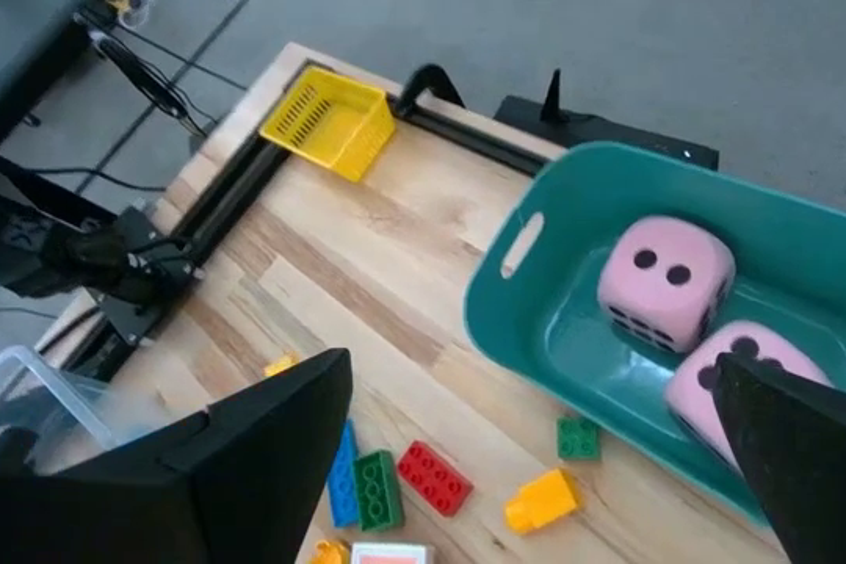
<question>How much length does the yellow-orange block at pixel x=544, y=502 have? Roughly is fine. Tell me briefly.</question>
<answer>Best guess, 6cm.</answer>
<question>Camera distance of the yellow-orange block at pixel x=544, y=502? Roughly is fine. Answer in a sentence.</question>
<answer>The yellow-orange block at pixel x=544, y=502 sits about 39cm away.</answer>
